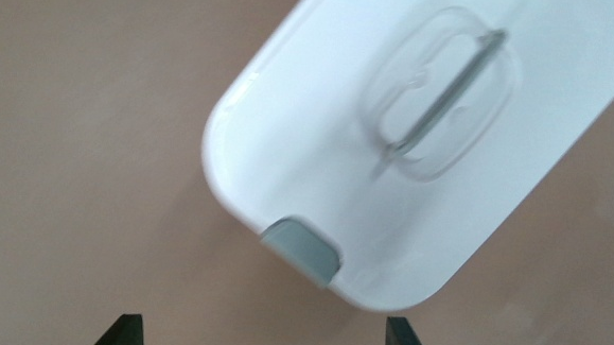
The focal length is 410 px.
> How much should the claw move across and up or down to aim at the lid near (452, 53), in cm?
right: 13.3 / up: 13.8
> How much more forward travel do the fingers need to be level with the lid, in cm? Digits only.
16.1
